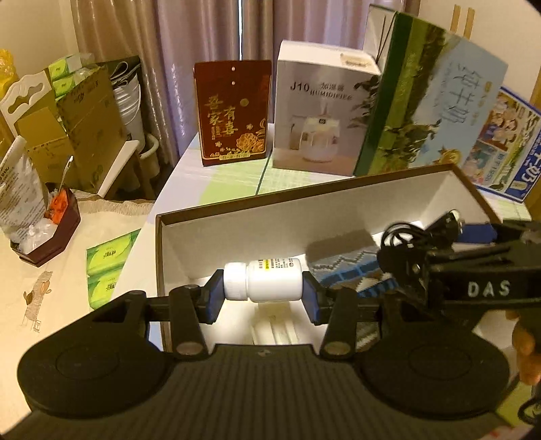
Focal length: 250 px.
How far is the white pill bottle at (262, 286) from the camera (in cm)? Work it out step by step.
Real size ~ 2.2 cm
Endpoints: (262, 259), (263, 301)
Size in the image = sqrt((263 - 262)**2 + (301 - 259)**2) = 42 px
Depth = focal length * real size / size in the image = 250 * 2.2 / 42 = 13.1 cm
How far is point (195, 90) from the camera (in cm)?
30.2
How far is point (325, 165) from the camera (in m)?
0.39
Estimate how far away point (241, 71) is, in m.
0.29
